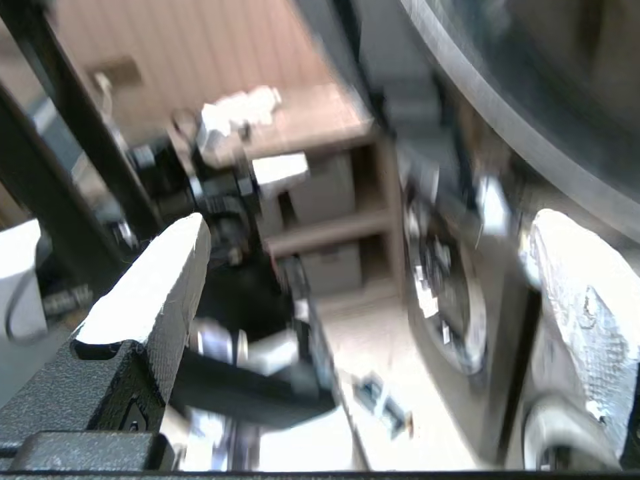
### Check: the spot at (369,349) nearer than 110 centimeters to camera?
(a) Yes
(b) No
(b) No

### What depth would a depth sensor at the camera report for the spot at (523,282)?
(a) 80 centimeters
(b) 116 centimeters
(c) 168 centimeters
(a) 80 centimeters

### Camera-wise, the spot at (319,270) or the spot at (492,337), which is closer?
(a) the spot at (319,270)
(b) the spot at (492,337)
(b) the spot at (492,337)

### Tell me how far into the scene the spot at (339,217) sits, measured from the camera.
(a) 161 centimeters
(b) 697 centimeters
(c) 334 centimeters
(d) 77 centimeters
(a) 161 centimeters

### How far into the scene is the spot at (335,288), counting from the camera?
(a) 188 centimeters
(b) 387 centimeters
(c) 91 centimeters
(a) 188 centimeters

